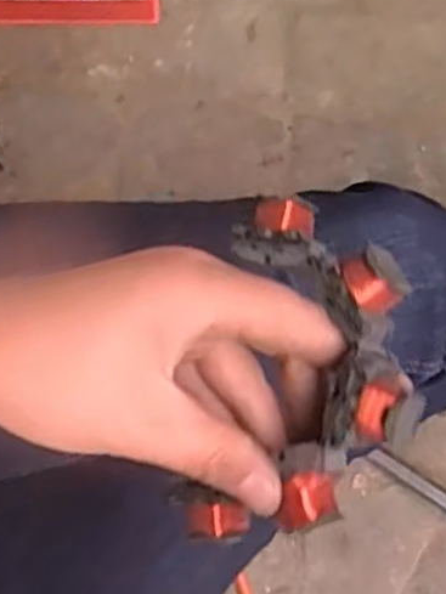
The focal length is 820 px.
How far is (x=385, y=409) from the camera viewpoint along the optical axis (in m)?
0.261

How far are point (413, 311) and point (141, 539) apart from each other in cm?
20.1

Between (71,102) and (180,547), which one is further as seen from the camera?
(71,102)

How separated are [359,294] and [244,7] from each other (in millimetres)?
664

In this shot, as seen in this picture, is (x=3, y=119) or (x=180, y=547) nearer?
(x=180, y=547)

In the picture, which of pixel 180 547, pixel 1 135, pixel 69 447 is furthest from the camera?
pixel 1 135

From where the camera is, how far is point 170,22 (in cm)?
85.0

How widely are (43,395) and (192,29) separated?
667 mm

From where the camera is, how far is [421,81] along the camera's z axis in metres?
0.835

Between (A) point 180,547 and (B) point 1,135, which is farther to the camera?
(B) point 1,135

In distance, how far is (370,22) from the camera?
84.4cm

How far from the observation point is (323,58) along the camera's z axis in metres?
0.837

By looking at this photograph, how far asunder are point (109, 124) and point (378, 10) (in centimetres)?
30.6

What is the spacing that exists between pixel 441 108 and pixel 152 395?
66.0cm

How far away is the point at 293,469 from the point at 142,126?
1.979ft

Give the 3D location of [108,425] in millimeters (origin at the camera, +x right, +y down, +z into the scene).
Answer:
(-36, 40, 262)

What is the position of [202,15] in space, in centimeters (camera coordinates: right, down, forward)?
(-2.2, -30.1, 85.2)

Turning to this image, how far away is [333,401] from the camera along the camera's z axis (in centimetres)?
27.0

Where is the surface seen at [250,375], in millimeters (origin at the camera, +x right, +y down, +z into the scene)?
(10, 28, 301)

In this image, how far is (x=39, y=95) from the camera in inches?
33.12

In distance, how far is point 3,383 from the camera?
25.9cm

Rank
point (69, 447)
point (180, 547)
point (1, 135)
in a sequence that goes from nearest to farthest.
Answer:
point (69, 447), point (180, 547), point (1, 135)

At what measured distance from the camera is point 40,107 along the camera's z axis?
83.6 centimetres
